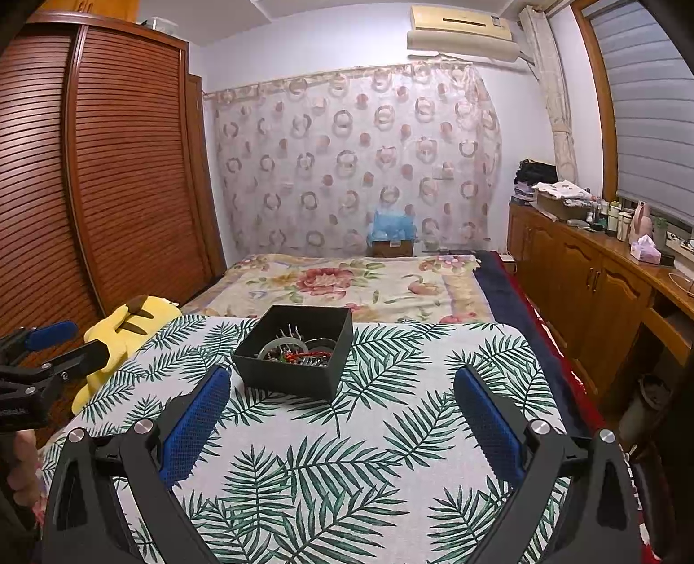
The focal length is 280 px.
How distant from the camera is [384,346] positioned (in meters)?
0.399

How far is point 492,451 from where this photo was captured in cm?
6.9

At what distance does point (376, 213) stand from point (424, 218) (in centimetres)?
37.9

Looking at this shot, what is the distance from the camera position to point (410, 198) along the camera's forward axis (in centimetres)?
205.7

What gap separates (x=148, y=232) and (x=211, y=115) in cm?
159.7

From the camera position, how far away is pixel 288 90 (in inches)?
70.22

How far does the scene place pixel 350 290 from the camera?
1.216 metres

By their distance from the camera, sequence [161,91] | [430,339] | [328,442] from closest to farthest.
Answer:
[328,442] → [430,339] → [161,91]

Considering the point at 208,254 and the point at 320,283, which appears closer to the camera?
the point at 320,283

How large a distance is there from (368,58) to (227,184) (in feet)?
5.192

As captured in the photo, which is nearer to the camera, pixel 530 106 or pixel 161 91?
pixel 161 91

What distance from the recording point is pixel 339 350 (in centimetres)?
33.2

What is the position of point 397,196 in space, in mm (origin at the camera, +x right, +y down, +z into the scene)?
(394, -671, 2067)

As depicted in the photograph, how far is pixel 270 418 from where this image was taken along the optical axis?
290 millimetres

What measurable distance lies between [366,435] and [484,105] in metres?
2.294

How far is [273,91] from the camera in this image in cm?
179.0

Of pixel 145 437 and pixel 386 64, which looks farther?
pixel 386 64

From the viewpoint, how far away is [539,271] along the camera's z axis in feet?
4.983

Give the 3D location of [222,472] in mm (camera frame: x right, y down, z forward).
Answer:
(-130, 199, 218)

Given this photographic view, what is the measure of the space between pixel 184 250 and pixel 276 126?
1.323 metres

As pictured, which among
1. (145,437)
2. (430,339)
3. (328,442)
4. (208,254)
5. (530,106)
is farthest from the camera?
(530,106)

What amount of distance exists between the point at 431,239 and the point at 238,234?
1.664 m

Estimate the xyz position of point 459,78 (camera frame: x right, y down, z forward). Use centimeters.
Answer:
(86.7, -156.8, 156.8)
